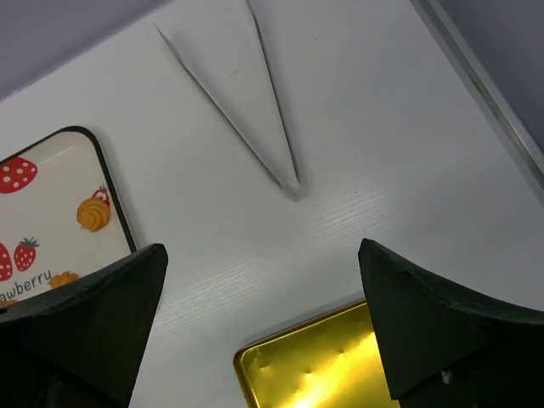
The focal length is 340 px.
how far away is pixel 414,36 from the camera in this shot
37.2 cm
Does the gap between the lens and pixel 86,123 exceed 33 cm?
yes
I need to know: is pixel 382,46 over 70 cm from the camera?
no
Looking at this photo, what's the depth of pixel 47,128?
43.7 cm
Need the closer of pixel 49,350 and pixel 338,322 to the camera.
pixel 49,350
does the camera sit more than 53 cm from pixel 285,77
no
